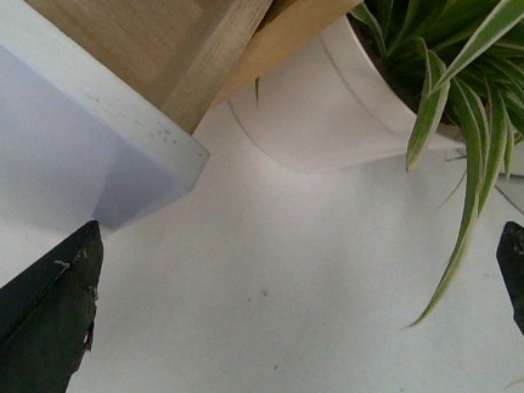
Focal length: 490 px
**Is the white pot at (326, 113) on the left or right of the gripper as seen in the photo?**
Right

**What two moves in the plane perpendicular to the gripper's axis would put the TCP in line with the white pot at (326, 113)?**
Right: 36mm; down: 70mm

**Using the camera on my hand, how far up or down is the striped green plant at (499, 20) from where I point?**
Up: 27mm

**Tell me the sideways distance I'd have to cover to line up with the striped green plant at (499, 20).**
Right: 63mm

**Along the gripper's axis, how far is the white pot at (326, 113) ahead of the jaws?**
181mm

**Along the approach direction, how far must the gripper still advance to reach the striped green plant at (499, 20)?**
61mm

